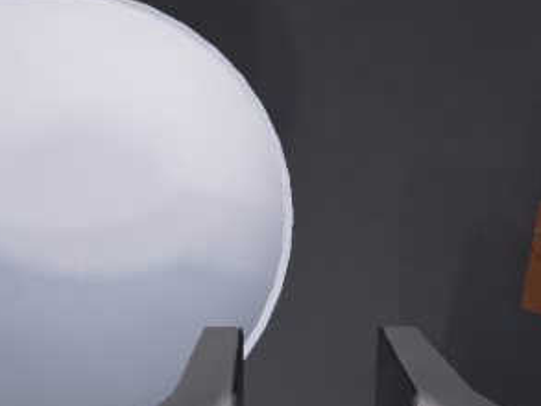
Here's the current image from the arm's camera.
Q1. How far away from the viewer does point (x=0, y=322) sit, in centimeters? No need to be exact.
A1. 17 centimeters.

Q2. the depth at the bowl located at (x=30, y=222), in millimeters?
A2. 174 millimeters.

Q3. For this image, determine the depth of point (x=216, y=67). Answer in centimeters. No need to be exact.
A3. 16 centimeters.

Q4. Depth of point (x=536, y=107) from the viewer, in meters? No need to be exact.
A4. 0.23 meters.

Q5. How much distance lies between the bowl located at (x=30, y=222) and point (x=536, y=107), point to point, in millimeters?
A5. 249 millimeters.

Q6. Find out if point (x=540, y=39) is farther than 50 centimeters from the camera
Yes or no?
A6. No.

